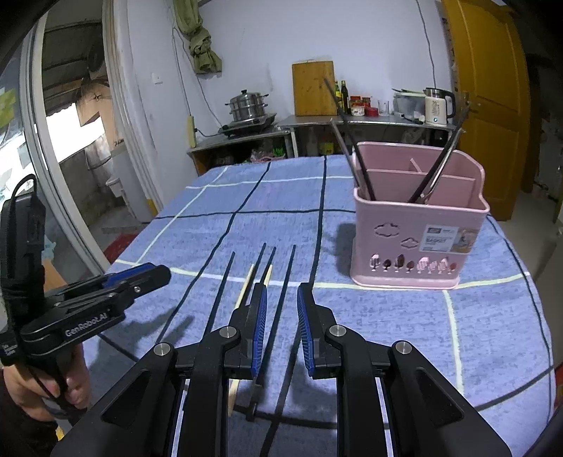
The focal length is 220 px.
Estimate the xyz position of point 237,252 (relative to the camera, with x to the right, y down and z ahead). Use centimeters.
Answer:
(-6.5, 2.3, 32.5)

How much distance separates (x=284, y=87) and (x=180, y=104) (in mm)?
775

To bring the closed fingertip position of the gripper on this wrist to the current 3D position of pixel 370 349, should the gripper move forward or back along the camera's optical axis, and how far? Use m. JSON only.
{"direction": "back", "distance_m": 0.060}

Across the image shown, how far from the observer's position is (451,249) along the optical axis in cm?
17.2

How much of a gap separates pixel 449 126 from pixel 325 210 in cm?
121.9

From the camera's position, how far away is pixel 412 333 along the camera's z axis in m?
0.170

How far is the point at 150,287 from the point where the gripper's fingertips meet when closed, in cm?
10.9

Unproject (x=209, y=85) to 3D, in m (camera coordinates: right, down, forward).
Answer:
(-0.595, -1.272, 1.426)

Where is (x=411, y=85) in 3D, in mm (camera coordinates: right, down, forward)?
(971, -1117, 1076)

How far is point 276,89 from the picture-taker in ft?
4.543

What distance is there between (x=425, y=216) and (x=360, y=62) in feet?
5.286

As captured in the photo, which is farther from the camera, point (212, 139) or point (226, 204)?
point (212, 139)

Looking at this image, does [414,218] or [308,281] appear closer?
[414,218]

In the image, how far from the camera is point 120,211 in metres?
2.492

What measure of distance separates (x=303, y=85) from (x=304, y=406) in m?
1.703

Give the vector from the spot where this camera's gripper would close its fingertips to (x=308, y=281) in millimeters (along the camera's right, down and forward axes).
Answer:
(33, 17, 126)

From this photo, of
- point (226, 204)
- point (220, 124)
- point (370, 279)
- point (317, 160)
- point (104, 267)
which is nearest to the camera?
point (370, 279)

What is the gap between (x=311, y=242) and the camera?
312mm

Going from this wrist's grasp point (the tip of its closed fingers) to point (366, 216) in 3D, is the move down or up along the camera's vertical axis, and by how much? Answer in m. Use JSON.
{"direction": "up", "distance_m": 0.055}

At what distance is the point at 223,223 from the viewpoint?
397 mm

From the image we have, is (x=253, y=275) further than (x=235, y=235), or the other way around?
(x=235, y=235)

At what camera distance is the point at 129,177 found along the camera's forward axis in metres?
1.533

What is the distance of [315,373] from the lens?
65 mm

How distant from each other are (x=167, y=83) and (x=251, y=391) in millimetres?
1611

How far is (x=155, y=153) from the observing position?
110.3 centimetres

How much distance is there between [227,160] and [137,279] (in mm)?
1473

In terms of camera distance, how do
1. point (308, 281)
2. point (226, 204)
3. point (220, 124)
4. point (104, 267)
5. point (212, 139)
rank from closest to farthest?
point (308, 281), point (226, 204), point (104, 267), point (212, 139), point (220, 124)
